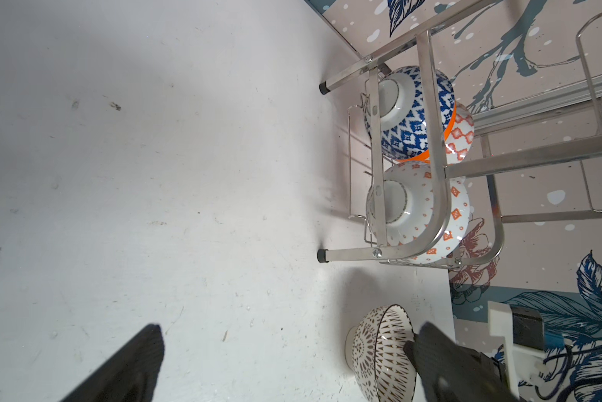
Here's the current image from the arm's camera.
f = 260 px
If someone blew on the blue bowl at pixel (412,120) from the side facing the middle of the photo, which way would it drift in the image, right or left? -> Right.
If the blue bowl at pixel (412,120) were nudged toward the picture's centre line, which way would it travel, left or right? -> Left.
